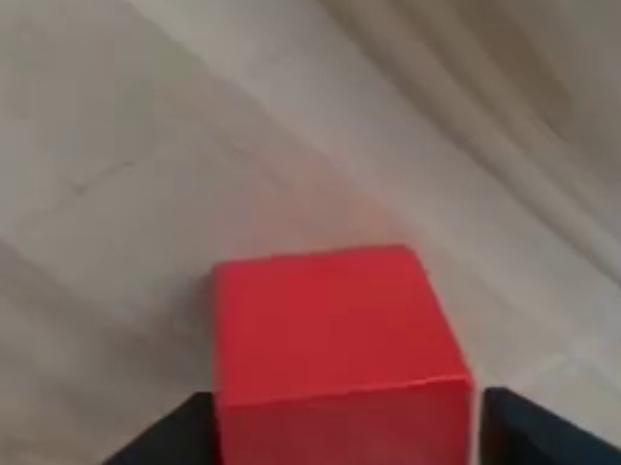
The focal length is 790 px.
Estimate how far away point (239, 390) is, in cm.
9.1
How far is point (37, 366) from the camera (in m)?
0.116
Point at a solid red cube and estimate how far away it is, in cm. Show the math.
Position in the image: (344, 373)
Endpoints: (217, 420), (474, 392)
Span in the image = √((474 − 217)² + (420 − 392)²) = 259 px
Physical span ≈ 3.0 cm
Distance from the camera = focal length × physical span / span in the image = 790 × 3.0 / 259 = 9.2 cm
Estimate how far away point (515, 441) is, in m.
0.091
